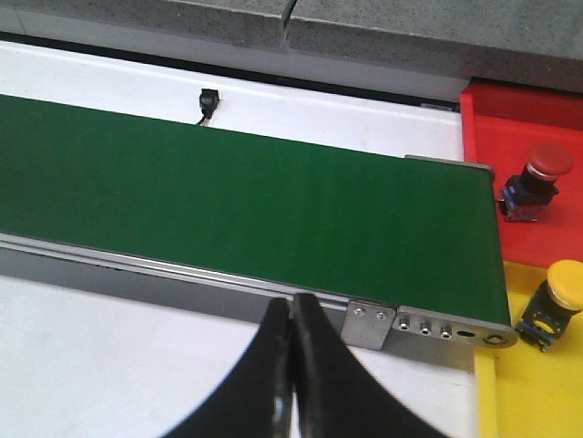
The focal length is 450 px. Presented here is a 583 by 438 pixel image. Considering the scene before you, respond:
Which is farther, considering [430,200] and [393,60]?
[393,60]

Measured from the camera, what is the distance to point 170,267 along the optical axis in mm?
328

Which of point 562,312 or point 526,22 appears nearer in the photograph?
point 562,312

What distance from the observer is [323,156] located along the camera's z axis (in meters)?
0.40

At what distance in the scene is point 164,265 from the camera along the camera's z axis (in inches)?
12.92

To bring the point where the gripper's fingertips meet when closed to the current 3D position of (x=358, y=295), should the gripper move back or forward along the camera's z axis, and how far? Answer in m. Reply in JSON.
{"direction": "forward", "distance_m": 0.197}

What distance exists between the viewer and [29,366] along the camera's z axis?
346 millimetres

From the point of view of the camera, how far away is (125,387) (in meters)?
0.34

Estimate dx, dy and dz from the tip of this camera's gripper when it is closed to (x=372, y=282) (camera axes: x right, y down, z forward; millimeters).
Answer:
(56, 21, 203)

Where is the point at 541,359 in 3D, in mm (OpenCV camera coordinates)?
(201, 120, 360)

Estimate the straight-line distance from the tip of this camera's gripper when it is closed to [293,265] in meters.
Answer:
0.21

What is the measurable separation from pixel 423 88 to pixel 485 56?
0.268ft

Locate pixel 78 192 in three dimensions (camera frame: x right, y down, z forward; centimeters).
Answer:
(-16.9, -1.3, 36.4)

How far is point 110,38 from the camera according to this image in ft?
1.94

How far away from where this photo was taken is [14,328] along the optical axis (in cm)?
36.4

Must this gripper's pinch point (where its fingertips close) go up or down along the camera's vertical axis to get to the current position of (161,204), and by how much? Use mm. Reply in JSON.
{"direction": "up", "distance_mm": 35}

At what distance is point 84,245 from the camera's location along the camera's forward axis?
333 mm

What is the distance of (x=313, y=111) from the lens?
21.64 inches

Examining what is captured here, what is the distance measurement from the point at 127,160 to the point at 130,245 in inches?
3.58

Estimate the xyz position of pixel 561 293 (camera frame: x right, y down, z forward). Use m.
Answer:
(0.189, 0.059, 0.314)

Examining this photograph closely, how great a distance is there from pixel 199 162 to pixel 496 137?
0.35 metres

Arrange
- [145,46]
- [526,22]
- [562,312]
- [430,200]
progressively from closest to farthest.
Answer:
[562,312] < [430,200] < [526,22] < [145,46]

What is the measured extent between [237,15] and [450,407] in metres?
0.44

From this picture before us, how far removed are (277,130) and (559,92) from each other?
32.3 cm

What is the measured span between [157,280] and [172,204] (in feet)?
0.20

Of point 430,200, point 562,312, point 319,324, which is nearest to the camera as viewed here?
point 319,324

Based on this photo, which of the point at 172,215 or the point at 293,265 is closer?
the point at 293,265
